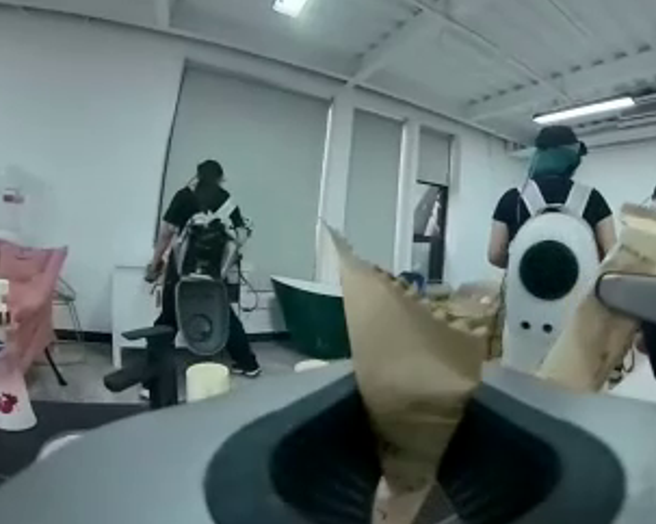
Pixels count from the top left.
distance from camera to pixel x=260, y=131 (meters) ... 3.16
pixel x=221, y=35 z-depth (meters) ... 2.53
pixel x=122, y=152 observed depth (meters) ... 2.63
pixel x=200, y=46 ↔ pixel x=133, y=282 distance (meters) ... 2.21
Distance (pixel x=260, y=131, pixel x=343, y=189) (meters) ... 1.05
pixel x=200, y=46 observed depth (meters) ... 2.71
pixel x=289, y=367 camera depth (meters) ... 2.70
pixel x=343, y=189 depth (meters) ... 3.45
